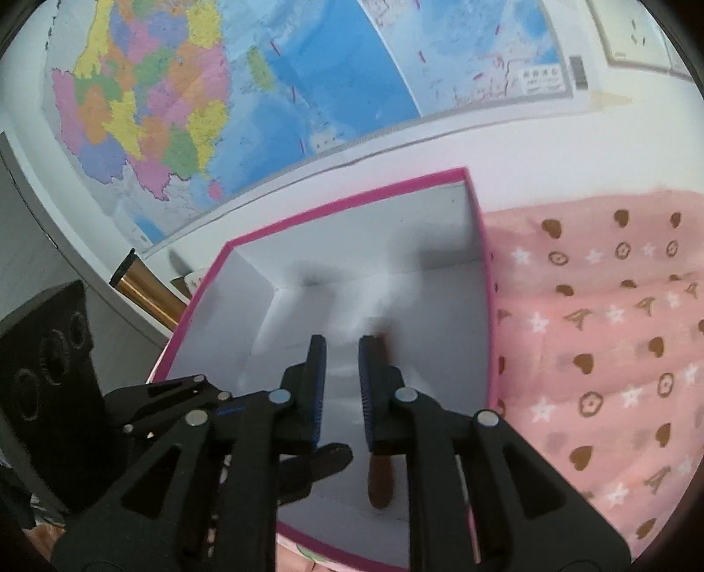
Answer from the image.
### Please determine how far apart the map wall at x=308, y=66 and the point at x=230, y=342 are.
Roughly 30.9 cm.

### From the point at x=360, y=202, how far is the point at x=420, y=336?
Roughly 12.8 cm.

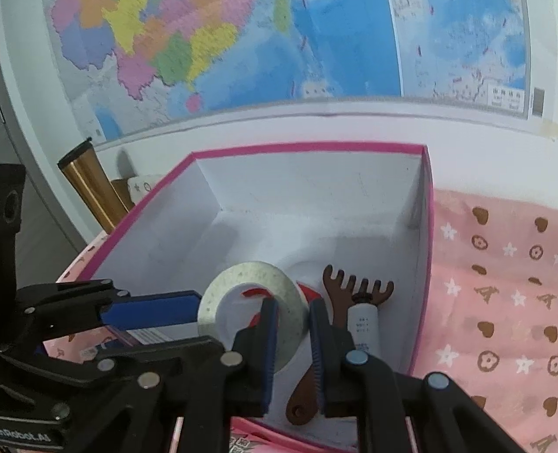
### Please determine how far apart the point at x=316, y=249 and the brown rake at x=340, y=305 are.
Roughly 8.8 cm.

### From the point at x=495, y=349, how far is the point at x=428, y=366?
Roughly 6.6 cm.

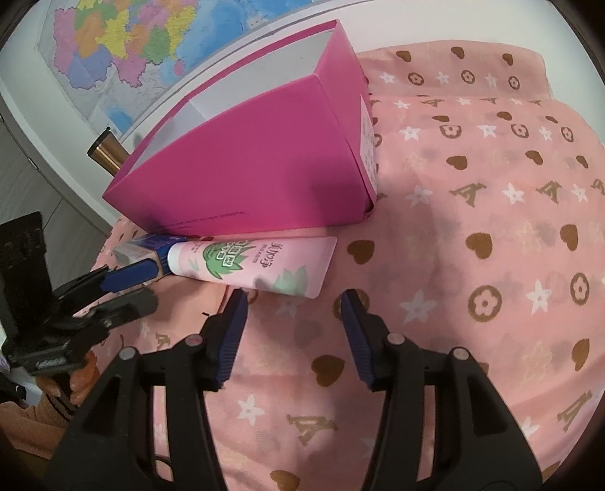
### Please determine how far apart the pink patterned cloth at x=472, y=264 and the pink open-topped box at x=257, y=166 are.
Roughly 13.8 cm.

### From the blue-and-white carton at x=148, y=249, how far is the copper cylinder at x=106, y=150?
Roughly 41.3 cm.

